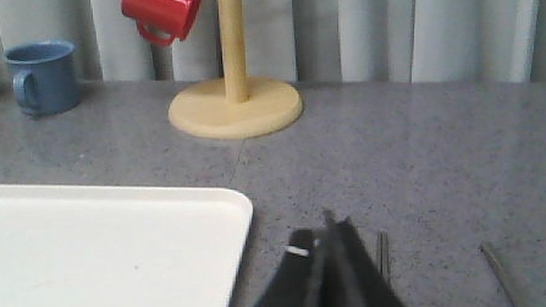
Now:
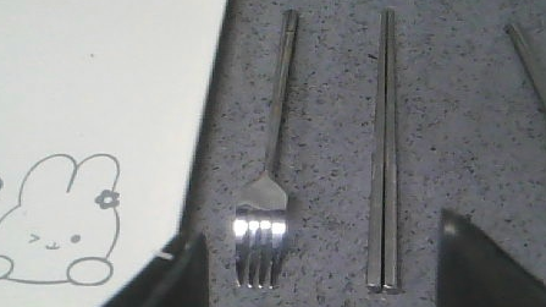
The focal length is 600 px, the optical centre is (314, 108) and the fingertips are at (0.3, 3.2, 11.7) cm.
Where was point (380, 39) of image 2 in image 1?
[376, 255]
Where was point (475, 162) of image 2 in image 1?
out of view
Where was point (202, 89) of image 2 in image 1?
[226, 293]
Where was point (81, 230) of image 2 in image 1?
out of view
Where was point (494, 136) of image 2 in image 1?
out of view
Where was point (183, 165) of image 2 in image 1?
out of view
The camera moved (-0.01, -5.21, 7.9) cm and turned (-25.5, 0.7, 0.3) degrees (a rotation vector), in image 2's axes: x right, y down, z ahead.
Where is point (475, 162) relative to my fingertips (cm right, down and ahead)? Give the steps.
Same point in image 1: out of view, so can't triangulate
Depth ≈ 31.2 cm
Right of the camera = (x − centre x) × depth / focal length = (475 − 314) × 31.2 / 600 = 8.4 cm
Down from the camera = (y − centre y) × depth / focal length = (162 − 108) × 31.2 / 600 = 2.8 cm
From the fingertips = (right, down, depth) − fingertips = (8.4, 2.8, 31.2) − (0.3, 3.2, 11.7) = (8.1, -0.4, 19.5) cm
Between the fingers? no
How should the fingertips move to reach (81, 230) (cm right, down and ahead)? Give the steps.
Same point in image 1: out of view, so can't triangulate
Depth ≈ 29.0 cm
Right of the camera = (x − centre x) × depth / focal length = (81 − 314) × 29.0 / 600 = -11.3 cm
Down from the camera = (y − centre y) × depth / focal length = (230 − 108) × 29.0 / 600 = 5.9 cm
From the fingertips = (right, down, depth) − fingertips = (-11.3, 5.9, 29.0) − (0.3, 3.2, 11.7) = (-11.6, 2.7, 17.3) cm
Between the fingers? no
